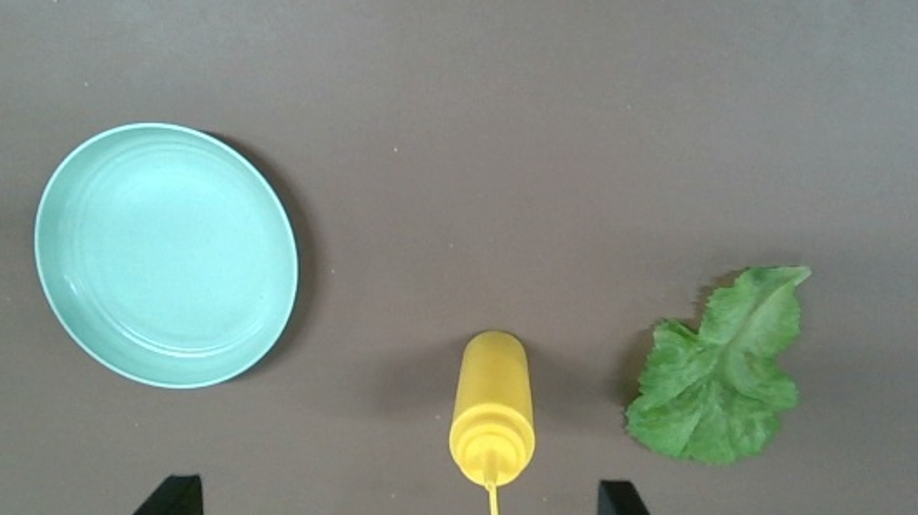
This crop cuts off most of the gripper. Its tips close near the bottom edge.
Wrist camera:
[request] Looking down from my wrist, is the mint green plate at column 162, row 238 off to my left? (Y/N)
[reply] Y
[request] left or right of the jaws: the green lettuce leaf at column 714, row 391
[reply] Right
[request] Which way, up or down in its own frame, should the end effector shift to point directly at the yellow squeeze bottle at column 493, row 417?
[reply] Down
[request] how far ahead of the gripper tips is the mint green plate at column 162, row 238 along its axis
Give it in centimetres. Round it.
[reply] 35 centimetres
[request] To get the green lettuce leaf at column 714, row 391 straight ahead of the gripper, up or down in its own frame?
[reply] Down
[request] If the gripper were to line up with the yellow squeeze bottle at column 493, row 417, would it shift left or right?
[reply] Right
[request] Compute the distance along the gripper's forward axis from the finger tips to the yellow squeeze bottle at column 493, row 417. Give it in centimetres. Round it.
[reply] 18 centimetres
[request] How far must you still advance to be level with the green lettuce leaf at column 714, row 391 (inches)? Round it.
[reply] 12 inches
